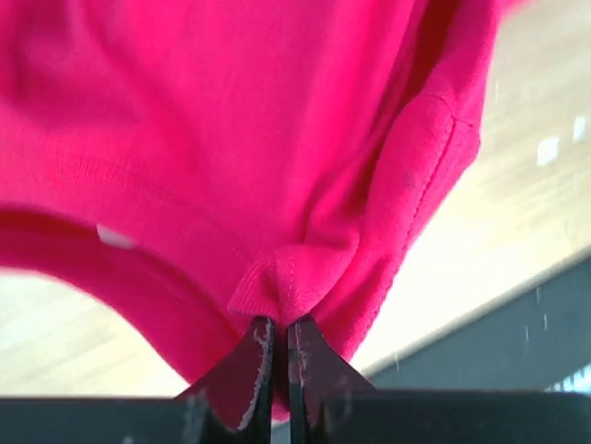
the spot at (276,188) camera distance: 8.2 inches.
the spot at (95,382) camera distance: 10.8 inches.
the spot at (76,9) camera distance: 8.2 inches.
